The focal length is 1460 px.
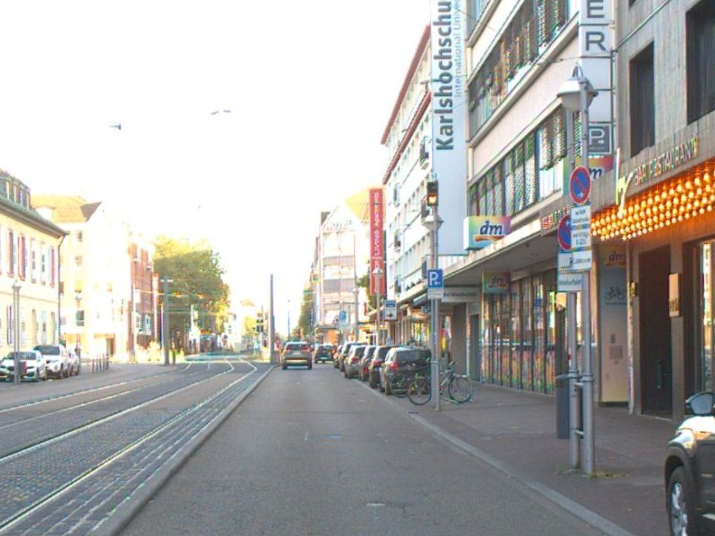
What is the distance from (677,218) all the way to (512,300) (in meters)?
20.7

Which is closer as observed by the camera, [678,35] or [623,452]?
[623,452]

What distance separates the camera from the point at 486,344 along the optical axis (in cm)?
5204

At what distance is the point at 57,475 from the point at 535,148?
1047 inches

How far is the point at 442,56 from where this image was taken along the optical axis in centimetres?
5555

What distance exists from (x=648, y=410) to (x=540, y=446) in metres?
7.85

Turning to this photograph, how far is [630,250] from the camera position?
29.6 metres

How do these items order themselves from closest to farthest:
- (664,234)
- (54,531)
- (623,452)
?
(54,531) → (623,452) → (664,234)

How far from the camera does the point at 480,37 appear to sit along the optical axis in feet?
175

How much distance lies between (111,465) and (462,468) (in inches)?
170

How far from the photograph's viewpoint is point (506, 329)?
4789 centimetres

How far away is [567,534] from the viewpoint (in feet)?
38.4

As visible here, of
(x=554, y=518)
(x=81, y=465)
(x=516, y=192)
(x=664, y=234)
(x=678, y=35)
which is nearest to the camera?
(x=554, y=518)

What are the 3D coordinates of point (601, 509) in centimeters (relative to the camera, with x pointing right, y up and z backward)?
(226, -213, -1349)

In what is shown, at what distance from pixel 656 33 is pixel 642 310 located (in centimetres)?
530

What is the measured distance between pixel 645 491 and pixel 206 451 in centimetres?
771

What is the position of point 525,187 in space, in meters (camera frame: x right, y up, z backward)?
(4.82, 2.19, -42.06)

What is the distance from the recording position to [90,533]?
10885mm

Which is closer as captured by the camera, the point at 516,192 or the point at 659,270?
the point at 659,270

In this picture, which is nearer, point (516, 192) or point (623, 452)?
point (623, 452)

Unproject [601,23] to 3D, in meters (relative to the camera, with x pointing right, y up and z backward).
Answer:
(5.02, 4.77, -30.39)

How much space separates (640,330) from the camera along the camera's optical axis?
93.9 ft

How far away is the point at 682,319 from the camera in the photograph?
25.7 m
